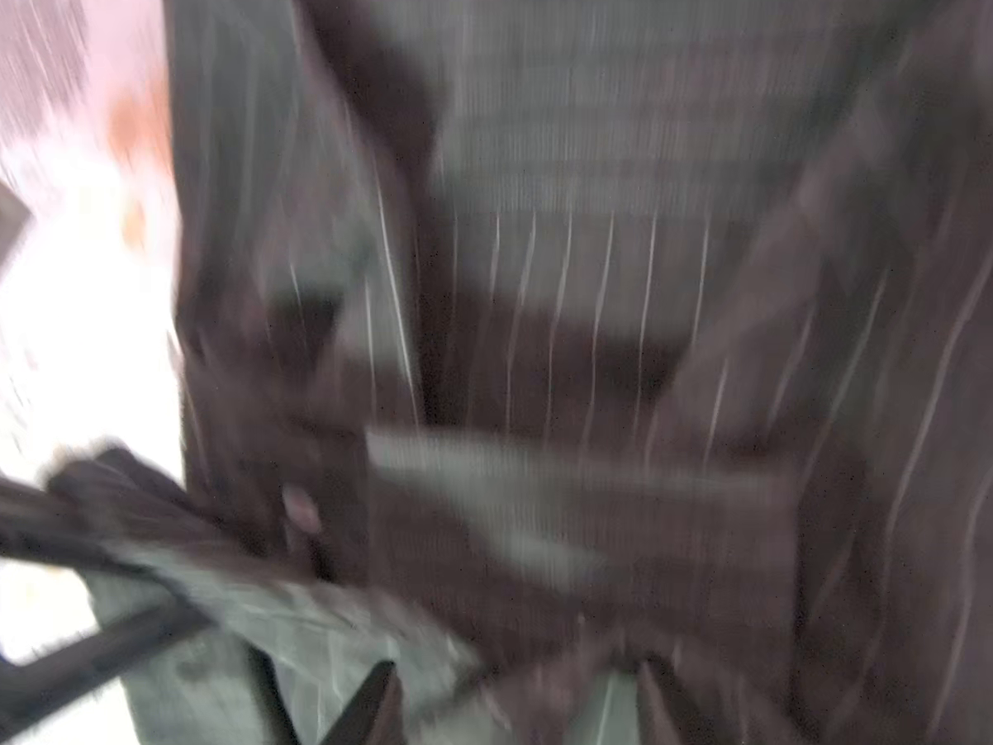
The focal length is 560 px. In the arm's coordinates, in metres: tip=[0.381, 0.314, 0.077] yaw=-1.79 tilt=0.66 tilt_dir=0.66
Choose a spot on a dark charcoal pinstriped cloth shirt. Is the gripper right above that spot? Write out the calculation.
Dark charcoal pinstriped cloth shirt: pixel (713, 228)
Where the gripper would land: (584, 620)
Gap right in the picture ≈ 0.021 m
Gap up in the picture ≈ 0.080 m
Picture right, in the arm's axes = (cos(yaw), sin(yaw)) = (cos(-1.79), sin(-1.79)) = (-0.217, -0.976)
Picture up, in the arm's axes = (-sin(yaw), cos(yaw)) = (0.976, -0.217)
Move = gap right * picture right + gap up * picture up = 0.021 * (-0.217, -0.976) + 0.080 * (0.976, -0.217) = (0.074, -0.038) m
Target = tip + move = (0.381, 0.314) + (0.074, -0.038) = (0.455, 0.276) m
Length of the move = sqrt(0.074^2 + (-0.038)^2) = 0.083 m
Lined up (within 0.02 m)? 0.083 >= 0.02, so no
